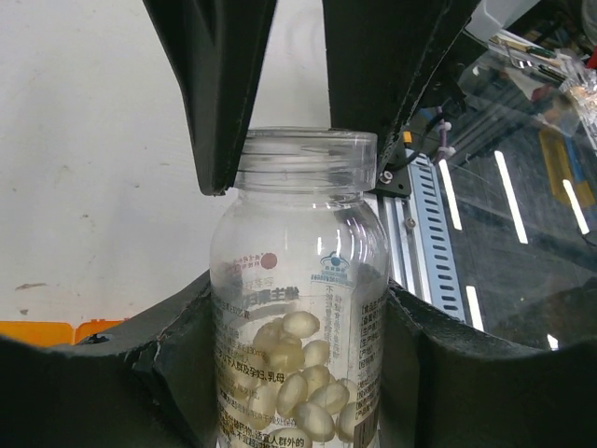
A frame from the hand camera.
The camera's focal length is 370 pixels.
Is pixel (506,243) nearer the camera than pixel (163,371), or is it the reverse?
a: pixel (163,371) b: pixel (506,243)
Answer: a: pixel (163,371)
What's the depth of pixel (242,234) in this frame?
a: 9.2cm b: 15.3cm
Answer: a: 9.2cm
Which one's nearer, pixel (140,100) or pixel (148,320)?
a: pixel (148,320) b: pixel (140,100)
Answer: a: pixel (148,320)
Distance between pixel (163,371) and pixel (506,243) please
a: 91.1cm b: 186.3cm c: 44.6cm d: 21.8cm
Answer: c: 44.6cm
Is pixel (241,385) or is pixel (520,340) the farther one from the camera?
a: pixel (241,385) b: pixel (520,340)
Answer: b: pixel (520,340)
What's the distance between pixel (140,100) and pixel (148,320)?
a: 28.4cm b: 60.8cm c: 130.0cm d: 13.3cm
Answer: a: 28.4cm
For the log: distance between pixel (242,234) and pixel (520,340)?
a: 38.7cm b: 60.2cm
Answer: a: 38.7cm
